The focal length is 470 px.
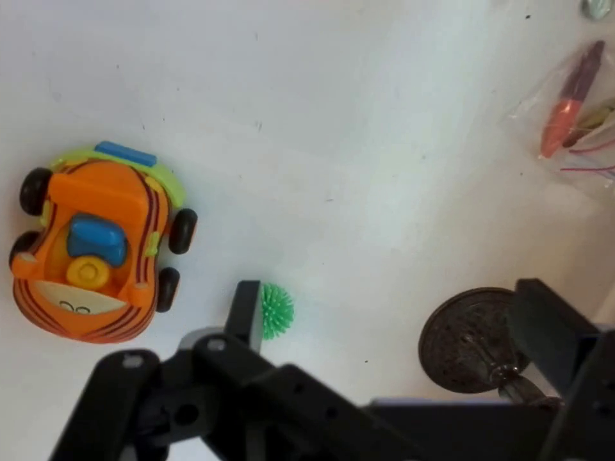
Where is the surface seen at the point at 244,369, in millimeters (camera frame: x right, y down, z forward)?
(-14, 31, 105)

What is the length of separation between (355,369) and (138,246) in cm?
19.5

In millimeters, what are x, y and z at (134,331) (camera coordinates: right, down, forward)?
(-100, 59, 270)

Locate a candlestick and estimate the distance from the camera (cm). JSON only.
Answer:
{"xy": [465, 339], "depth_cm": 35.0}

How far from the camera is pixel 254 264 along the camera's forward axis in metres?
0.319

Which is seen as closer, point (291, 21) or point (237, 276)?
point (291, 21)

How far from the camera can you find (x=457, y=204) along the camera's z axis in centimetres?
31.9

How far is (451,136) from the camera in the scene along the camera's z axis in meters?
0.301

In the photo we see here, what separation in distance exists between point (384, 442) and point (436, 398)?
330mm

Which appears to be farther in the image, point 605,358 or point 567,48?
point 567,48

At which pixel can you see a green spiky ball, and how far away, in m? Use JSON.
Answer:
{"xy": [277, 311], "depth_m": 0.296}

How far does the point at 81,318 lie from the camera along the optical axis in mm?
256

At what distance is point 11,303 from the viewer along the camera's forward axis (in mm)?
310

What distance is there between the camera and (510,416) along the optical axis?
9.2 cm

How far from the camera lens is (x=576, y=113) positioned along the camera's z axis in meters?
0.300

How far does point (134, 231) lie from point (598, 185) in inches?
11.86

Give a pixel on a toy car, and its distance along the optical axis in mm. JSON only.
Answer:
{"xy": [94, 256], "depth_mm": 253}

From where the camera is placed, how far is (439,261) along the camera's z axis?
1.095 feet

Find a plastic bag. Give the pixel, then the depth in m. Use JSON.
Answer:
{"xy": [605, 121], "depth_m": 0.304}

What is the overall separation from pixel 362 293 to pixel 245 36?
0.186m

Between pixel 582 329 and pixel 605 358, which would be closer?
pixel 605 358
